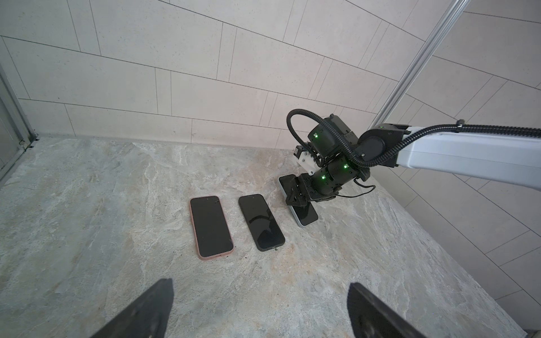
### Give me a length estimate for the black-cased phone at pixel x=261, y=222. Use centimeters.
about 14.8 centimeters

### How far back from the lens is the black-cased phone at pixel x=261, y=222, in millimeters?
about 467 millimeters

